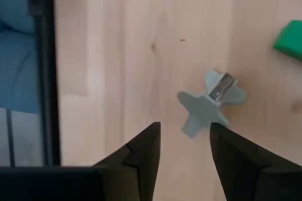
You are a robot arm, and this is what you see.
Please report the distance between the lens and the grey staple remover seen at [210, 103]. Answer in meters. -> 0.134 m
Can you confirm the grey staple remover seen at [210, 103] lies to the right of the end effector? Reply YES or NO. -> YES
